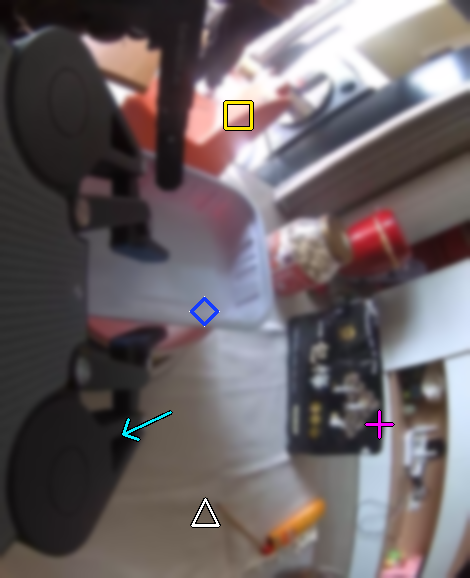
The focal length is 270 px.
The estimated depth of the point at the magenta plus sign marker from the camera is 30 cm.
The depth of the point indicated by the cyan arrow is 8 cm.
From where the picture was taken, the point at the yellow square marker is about 56 cm away.
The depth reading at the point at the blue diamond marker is 18 cm.
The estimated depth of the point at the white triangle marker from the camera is 26 cm.
